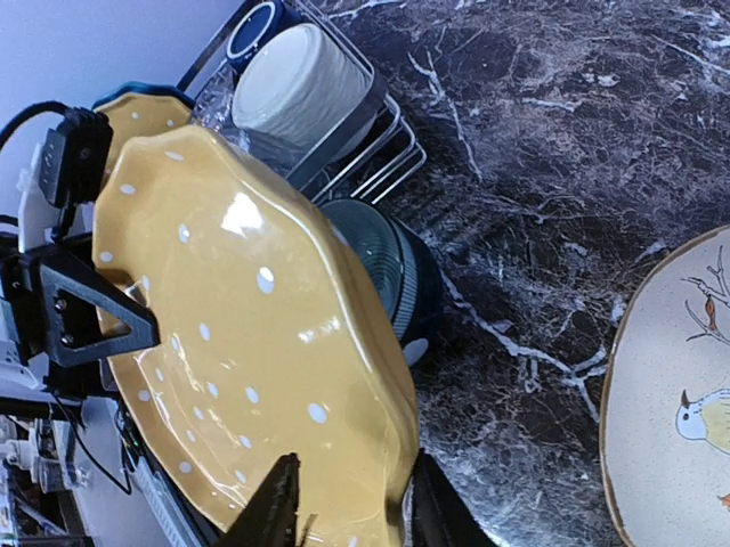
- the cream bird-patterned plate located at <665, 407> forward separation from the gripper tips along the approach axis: 0.047 metres
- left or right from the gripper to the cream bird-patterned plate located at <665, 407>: right
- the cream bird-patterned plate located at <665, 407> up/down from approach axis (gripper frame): 0.043 metres down
